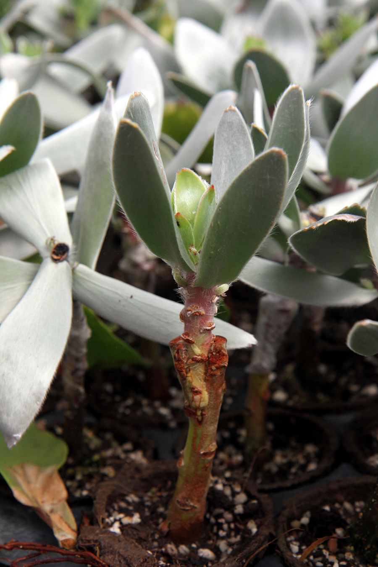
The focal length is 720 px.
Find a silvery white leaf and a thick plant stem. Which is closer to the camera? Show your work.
Silvery white leaf: pixel (96, 187), depth ≈ 25.9 cm
Thick plant stem: pixel (198, 409), depth ≈ 23.0 cm
Depths: 23.0 < 25.9
Answer: thick plant stem
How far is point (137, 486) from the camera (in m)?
0.288
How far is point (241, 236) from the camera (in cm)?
20.8
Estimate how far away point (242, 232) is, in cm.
20.7
